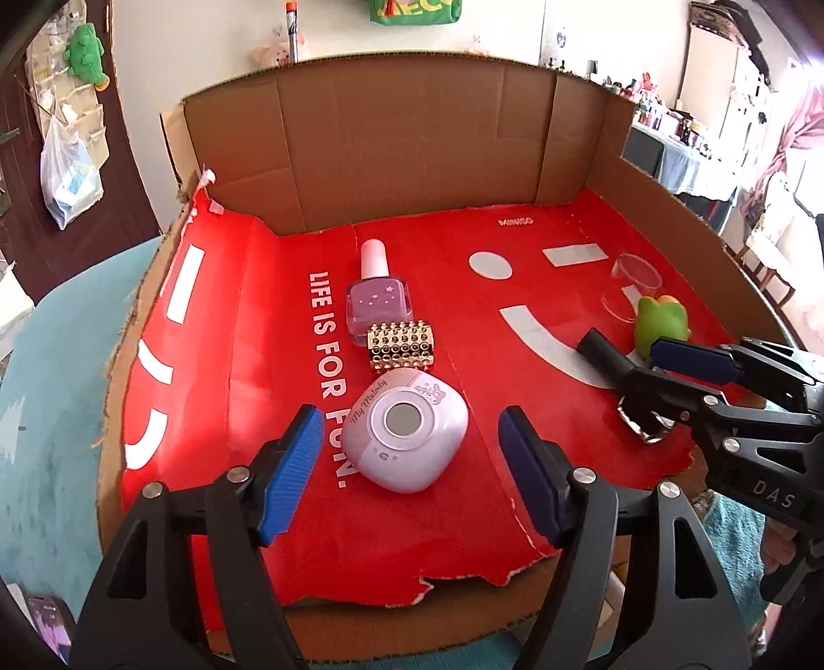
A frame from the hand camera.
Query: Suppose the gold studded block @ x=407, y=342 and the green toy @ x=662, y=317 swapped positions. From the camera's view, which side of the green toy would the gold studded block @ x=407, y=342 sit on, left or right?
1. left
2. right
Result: 2
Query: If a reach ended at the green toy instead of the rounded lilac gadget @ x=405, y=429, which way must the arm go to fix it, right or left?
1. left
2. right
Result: 1
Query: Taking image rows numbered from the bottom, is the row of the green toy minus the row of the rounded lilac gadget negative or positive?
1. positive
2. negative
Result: 1
